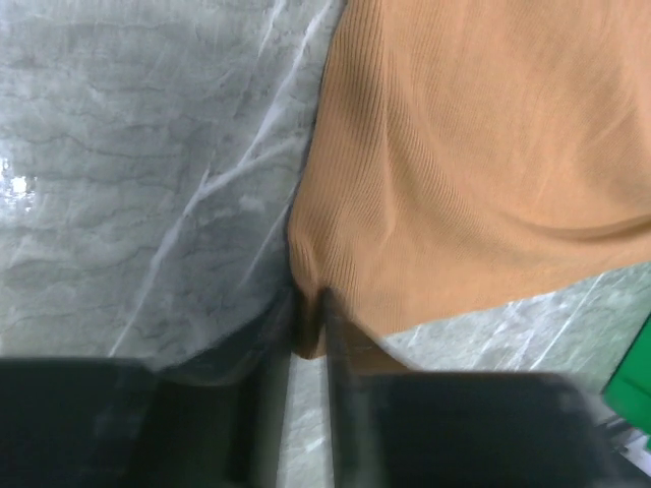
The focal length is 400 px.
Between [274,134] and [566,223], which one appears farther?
[566,223]

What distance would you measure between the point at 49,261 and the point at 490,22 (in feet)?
0.536

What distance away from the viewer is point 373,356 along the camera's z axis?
0.272ft

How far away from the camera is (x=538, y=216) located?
203mm

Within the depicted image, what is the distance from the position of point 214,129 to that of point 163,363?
82 mm

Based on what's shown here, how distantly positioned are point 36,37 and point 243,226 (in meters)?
0.070

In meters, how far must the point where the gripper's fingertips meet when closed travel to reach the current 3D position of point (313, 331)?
0.017

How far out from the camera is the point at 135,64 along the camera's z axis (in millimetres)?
99

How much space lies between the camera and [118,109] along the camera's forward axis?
0.331 feet

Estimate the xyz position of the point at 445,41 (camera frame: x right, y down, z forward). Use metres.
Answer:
(0.042, -0.071, 0.136)

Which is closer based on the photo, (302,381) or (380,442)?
(380,442)

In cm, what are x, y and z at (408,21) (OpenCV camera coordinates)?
(2.7, -7.2, 12.7)

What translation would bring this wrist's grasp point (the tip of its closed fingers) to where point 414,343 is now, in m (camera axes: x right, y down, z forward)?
(0.053, 0.033, 0.059)

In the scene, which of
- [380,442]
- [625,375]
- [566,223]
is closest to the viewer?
[380,442]

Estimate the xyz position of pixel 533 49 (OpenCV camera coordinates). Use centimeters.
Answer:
(8.3, -7.8, 15.6)

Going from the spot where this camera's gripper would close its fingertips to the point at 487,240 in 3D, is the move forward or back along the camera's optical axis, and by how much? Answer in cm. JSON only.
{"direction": "forward", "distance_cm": 3.4}

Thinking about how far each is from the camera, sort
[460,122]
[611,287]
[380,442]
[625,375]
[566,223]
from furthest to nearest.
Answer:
[625,375], [611,287], [566,223], [460,122], [380,442]

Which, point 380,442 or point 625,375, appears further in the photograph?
point 625,375

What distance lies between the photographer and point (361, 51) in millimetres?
121

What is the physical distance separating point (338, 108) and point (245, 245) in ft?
0.179

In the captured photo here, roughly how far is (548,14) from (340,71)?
9.4 centimetres

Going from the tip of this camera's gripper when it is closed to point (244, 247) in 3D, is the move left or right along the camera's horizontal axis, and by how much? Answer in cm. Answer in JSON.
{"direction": "left", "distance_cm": 2.1}

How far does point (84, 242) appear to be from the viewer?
0.361 ft

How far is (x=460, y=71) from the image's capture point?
14.5 centimetres

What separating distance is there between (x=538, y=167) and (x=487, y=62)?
6.4 cm

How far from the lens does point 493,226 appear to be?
0.181 metres

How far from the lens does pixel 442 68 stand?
0.461 ft
